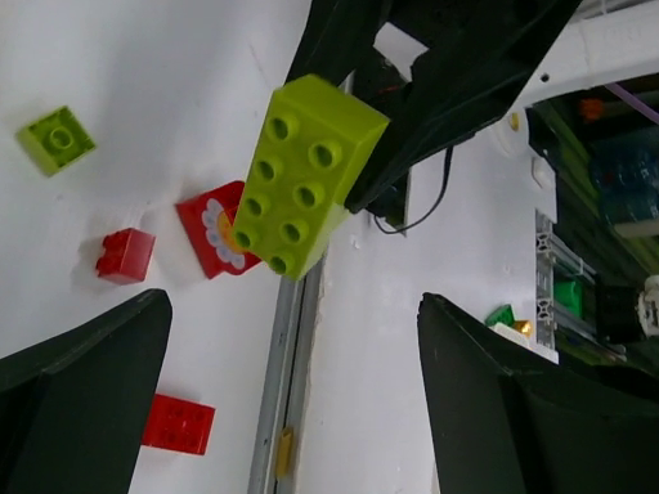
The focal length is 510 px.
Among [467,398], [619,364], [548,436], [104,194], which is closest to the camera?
[548,436]

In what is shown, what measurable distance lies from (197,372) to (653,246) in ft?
18.699

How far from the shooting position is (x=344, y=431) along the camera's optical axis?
0.475 metres

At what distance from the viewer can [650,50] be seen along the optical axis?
0.415 m

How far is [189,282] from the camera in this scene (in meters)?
0.381

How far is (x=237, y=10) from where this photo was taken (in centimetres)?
45.8

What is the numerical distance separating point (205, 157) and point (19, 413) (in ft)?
1.157

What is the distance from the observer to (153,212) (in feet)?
1.205

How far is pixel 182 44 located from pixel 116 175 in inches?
5.22

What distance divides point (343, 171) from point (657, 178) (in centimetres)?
450.6

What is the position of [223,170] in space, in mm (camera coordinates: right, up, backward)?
(-89, 64, -420)

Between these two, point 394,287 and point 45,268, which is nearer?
point 45,268

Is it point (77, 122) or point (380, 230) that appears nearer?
point (77, 122)

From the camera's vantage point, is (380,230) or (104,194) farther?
(380,230)

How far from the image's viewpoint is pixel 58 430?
0.281 feet

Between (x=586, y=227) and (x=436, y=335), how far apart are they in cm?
404.0

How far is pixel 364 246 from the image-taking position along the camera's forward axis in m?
0.536

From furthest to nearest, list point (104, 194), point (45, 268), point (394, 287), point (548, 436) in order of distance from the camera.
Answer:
point (394, 287) → point (104, 194) → point (45, 268) → point (548, 436)

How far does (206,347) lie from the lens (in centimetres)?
38.4

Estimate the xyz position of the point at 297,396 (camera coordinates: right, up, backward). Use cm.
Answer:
(-2.8, -13.1, -44.1)

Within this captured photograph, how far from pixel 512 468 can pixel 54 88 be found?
1.164 ft

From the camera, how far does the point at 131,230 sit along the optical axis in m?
0.321

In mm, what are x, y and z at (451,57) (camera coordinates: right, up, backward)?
(36, 56, -151)
